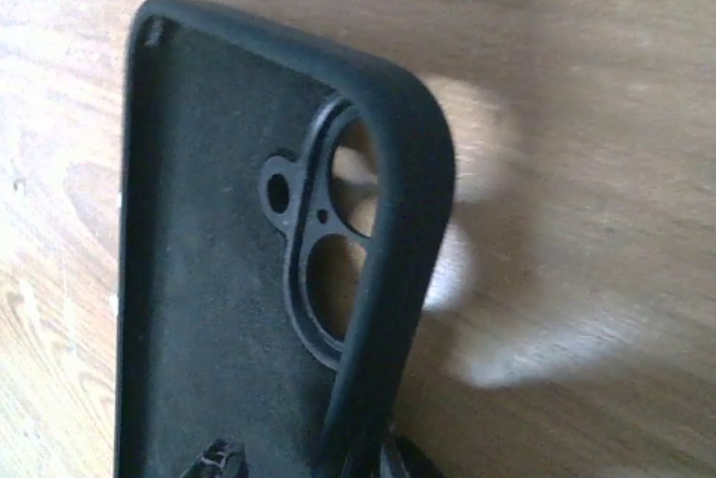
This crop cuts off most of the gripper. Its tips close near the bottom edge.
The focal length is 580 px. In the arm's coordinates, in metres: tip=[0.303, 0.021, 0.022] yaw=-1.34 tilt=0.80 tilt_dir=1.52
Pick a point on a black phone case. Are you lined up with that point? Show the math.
Black phone case: pixel (238, 99)
Spot straight below the gripper: (311, 470)
Error right in the image ≈ -0.022 m
Error up in the image ≈ 0.060 m
Image right, in the arm's axes = (cos(yaw), sin(yaw)) = (cos(-1.34), sin(-1.34)) = (0.229, -0.973)
Image up, in the arm's axes = (-sin(yaw), cos(yaw)) = (0.973, 0.229)
Move = error right × image right + error up × image up = -0.022 × (0.229, -0.973) + 0.060 × (0.973, 0.229) = (0.053, 0.035) m
Target = tip + move = (0.303, 0.021) + (0.053, 0.035) = (0.356, 0.056) m
Distance to move = √(0.053² + 0.035²) = 0.064 m
Lined up (within 0.02 m)? 0.064 ≥ 0.02, so no
